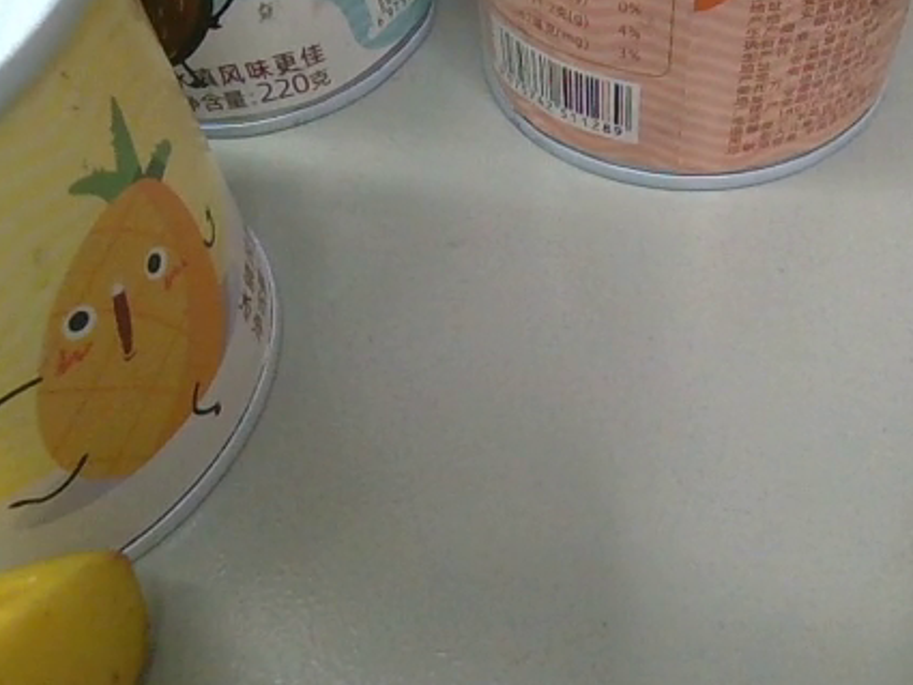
1. Right or left: which way to slide the gripper toward the yellow can?
1) right 2) left
2
2. up or down in the cam view to aim at the yellow can
1) up 2) down
1
